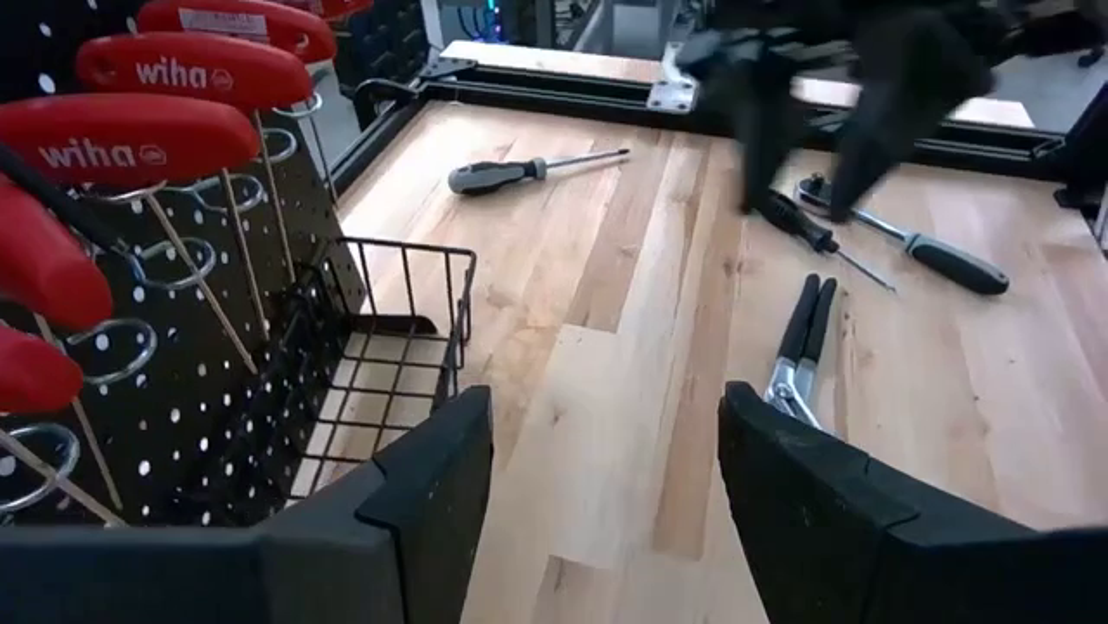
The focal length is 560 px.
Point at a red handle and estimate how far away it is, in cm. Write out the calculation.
Pixel: (128, 139)
Edges: (129, 94), (129, 186)
Span in the image = 186 - 94 = 92 px
True span ≈ 2.7 cm
Distance = focal length × true span / span in the image = 560 × 2.7 / 92 = 16.4 cm
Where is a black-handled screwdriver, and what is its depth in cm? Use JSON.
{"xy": [478, 179], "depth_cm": 56.3}
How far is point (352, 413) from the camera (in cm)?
40.3
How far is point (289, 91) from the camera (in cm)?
19.4
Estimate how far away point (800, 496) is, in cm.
7.5
